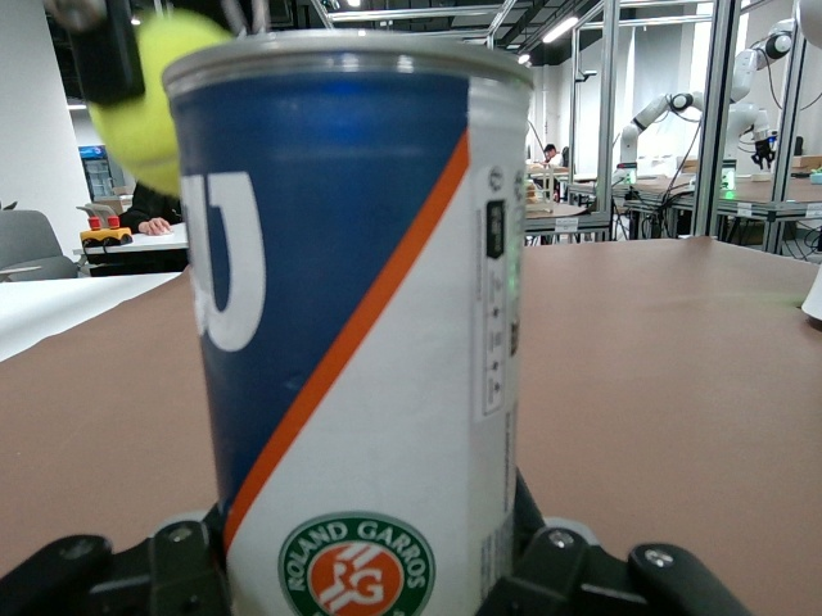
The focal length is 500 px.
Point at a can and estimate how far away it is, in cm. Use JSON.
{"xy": [352, 163], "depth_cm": 7.4}
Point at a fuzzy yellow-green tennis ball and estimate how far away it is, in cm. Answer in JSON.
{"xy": [135, 127], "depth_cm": 18.6}
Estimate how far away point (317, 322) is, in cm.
8.0
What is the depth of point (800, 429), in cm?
35.1
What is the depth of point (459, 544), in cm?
9.3
